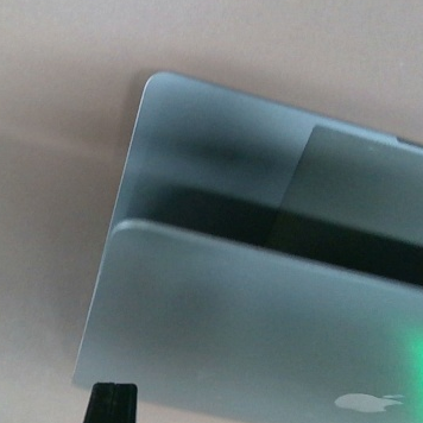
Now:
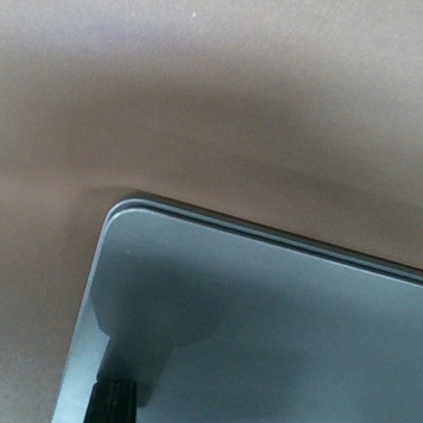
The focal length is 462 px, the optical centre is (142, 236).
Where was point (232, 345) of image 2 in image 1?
[229, 177]
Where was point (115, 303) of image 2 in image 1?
[151, 147]
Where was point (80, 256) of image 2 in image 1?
[128, 115]
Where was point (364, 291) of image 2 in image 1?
[315, 134]
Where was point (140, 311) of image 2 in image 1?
[168, 153]
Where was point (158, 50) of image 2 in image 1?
out of view
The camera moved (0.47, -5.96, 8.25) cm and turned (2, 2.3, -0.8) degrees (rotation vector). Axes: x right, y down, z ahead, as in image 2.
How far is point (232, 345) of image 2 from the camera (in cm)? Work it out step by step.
Same point in image 1: (229, 177)
Lens distortion: small
Without the rotation = (229, 177) rotated by (-2, -2.3, 0.8) degrees = (210, 195)
Parallax in y = 195 - 345 = -150 px
Pixels from centre = 195 - 236 = -41 px
Depth = (focal length · move down - pixels from centre · move ahead) / parallax = (462 · (-5.96) - (-41) · 8.25) / (-150) = (-2753.52 - (-338.25)) / (-150) = -2415.27 / (-150) = 16.1 cm
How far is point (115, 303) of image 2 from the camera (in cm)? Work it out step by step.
Same point in image 1: (151, 147)
Lens distortion: small
Without the rotation = (151, 147) rotated by (-2, -2.3, 0.8) degrees = (134, 164)
Parallax in y = 164 - 303 = -139 px
Pixels from centre = 164 - 236 = -72 px
Depth = (focal length · move down - pixels from centre · move ahead) / parallax = (462 · (-5.96) - (-72) · 8.25) / (-139) = (-2753.52 - (-594)) / (-139) = -2159.52 / (-139) = 15.5 cm
